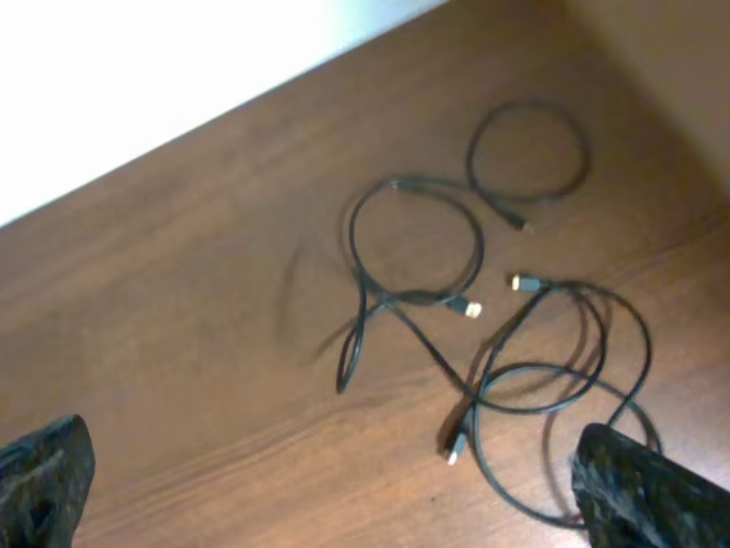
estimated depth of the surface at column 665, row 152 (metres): 0.57
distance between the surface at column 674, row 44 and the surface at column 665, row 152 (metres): 0.11
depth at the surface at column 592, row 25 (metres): 0.62
